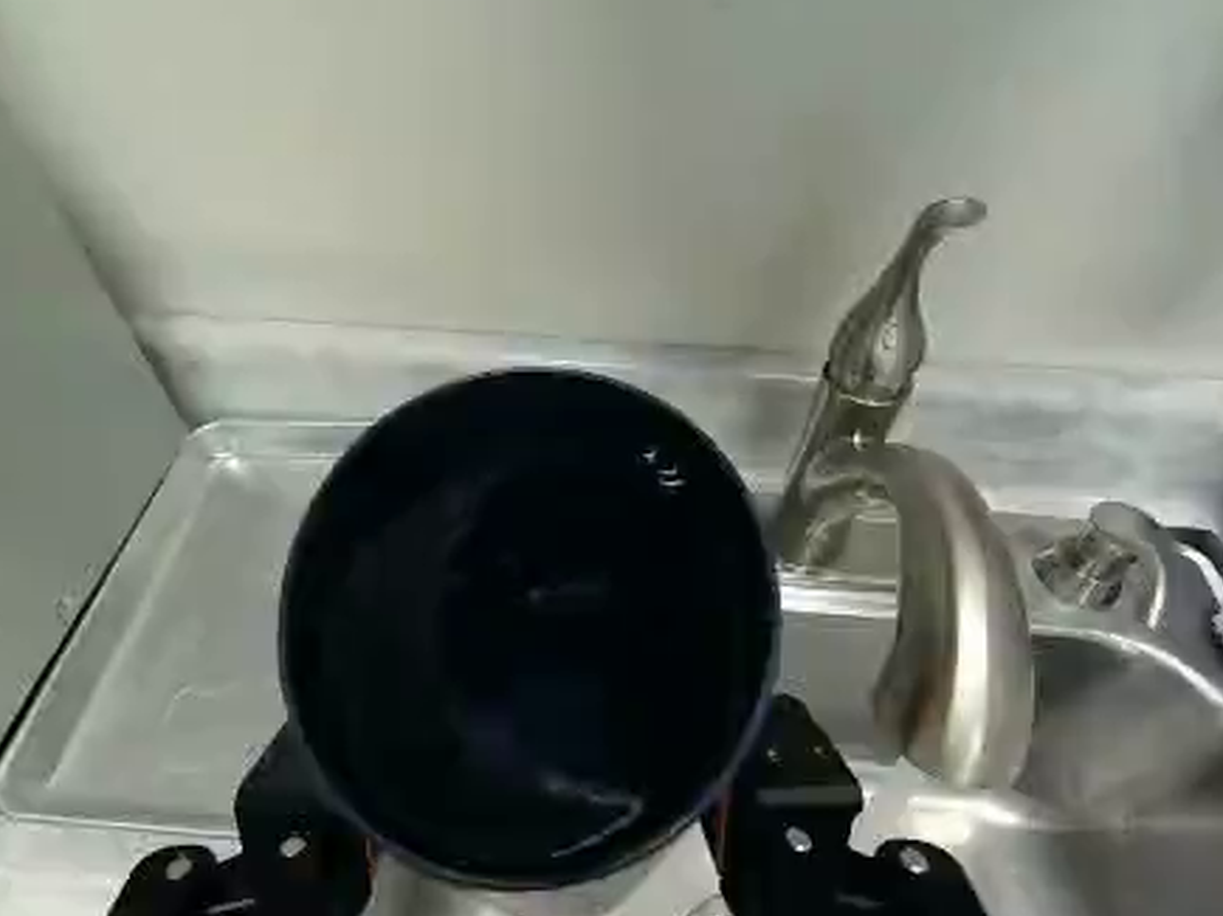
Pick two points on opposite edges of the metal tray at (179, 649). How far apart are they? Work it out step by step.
Physical size ≈ 31.3 cm
Edges: (105, 823), (276, 424)
Size in pixels = √((276 − 105)² + (823 − 424)²) = 434 px
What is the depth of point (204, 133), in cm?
41.9
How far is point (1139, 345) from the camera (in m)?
0.45
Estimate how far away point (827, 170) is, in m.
0.39
